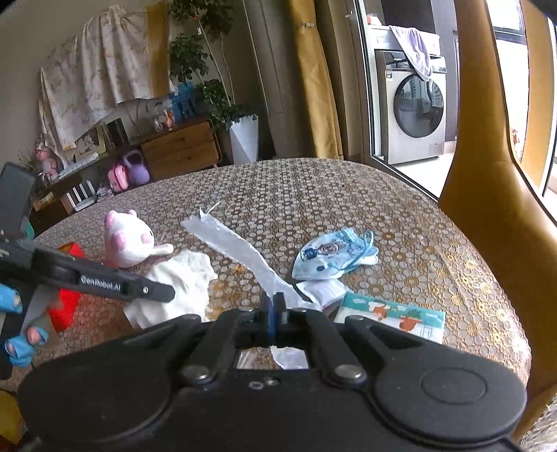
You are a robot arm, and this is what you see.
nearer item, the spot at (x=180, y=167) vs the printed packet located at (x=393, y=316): the printed packet located at (x=393, y=316)
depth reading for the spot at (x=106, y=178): 171.5 cm
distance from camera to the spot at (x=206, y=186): 61.8 cm
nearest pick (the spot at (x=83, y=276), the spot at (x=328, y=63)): the spot at (x=83, y=276)
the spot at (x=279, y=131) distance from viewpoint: 170.3 cm
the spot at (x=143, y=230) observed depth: 39.2 cm
